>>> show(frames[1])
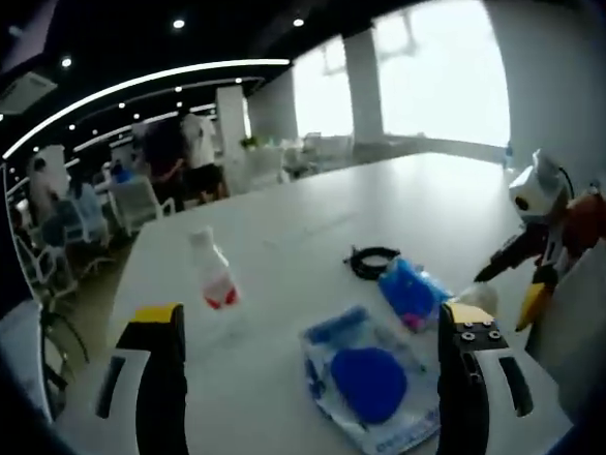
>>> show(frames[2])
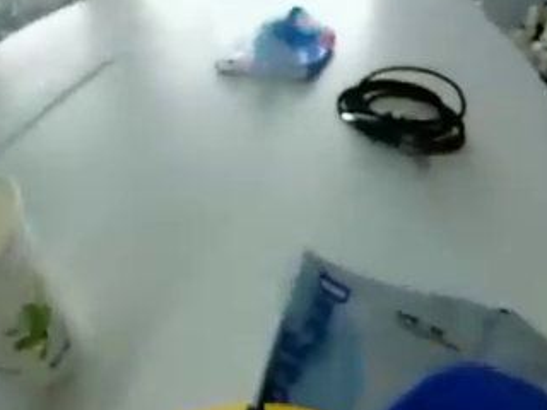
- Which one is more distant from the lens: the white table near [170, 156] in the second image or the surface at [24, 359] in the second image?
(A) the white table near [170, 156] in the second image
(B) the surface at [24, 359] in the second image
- A
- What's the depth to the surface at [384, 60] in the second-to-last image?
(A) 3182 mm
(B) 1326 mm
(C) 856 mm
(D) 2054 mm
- D
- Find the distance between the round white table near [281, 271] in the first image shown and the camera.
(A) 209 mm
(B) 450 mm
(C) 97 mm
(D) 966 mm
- B
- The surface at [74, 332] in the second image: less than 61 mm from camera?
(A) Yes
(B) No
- B
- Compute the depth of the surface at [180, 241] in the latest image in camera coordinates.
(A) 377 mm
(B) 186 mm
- B
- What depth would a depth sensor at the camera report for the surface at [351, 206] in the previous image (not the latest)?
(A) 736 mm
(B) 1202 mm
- A
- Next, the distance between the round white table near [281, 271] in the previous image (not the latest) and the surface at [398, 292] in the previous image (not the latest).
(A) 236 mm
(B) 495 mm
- A
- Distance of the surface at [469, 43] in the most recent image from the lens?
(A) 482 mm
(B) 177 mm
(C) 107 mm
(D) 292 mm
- A
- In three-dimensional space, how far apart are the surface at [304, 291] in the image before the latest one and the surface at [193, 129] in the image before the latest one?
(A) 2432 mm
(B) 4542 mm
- A
